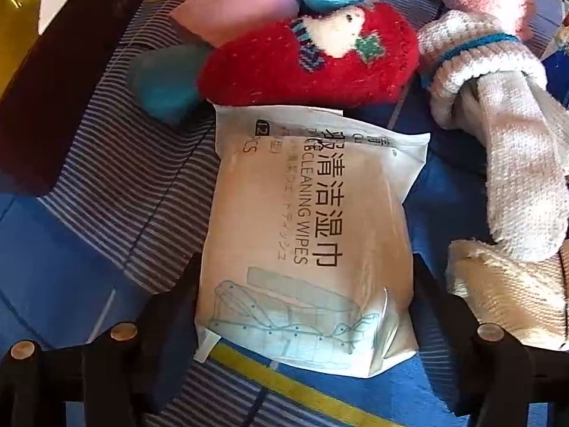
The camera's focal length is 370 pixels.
Operator: Jaw opening for the tissue packet at <308, 254>?
Robot: 6 centimetres
Operator: Camera distance of the teal plush at <163, 77>?
Robot: 16 centimetres
Operator: which one closer to camera, the tissue packet at <308, 254> or the red knitted toy?
Robot: the tissue packet
Operator: How long would a straight line from the teal plush at <163, 77> to the red knitted toy at <351, 58> be?
Robot: 8 centimetres
